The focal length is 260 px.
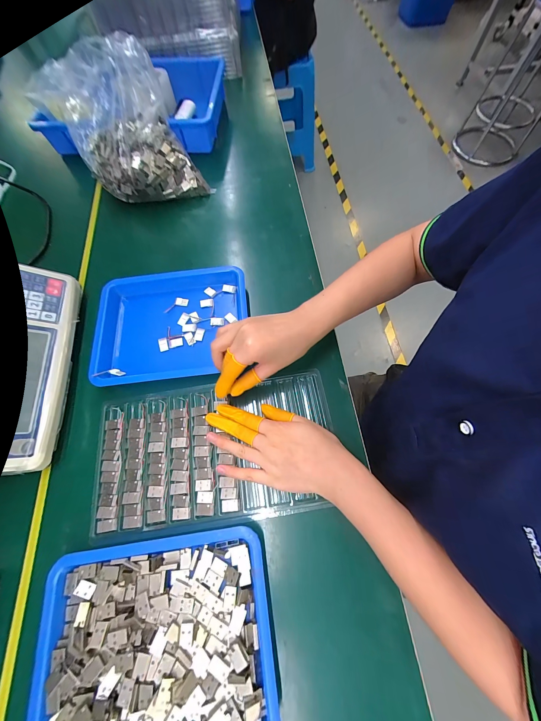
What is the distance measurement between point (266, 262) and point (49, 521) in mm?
456

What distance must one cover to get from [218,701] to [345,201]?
6.013 feet

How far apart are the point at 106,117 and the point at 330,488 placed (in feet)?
2.244

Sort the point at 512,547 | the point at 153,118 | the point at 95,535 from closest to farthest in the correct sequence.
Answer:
the point at 512,547 → the point at 95,535 → the point at 153,118

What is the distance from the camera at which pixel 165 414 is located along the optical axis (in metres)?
0.342

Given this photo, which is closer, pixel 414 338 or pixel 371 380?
pixel 371 380

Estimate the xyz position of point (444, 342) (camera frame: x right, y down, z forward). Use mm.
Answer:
(166, -17, 250)

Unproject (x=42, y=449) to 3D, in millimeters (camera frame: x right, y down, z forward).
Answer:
(-262, 102, 302)

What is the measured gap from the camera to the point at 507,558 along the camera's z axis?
0.169 m

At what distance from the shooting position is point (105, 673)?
0.240 meters

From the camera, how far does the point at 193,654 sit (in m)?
0.244

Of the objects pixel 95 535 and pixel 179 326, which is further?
pixel 179 326

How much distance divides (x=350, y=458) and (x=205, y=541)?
0.173 meters

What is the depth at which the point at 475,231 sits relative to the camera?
0.795ft

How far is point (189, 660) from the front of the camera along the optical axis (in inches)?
9.54

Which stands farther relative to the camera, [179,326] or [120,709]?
[179,326]

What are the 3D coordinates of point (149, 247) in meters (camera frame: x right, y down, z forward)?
(-0.224, -0.208, 0.486)

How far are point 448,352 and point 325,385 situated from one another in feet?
0.497

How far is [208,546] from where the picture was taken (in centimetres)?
27.6

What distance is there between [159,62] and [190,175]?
389mm

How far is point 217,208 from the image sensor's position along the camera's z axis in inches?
19.70

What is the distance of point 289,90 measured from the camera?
1342mm

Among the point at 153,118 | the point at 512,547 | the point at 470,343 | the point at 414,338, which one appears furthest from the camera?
the point at 414,338
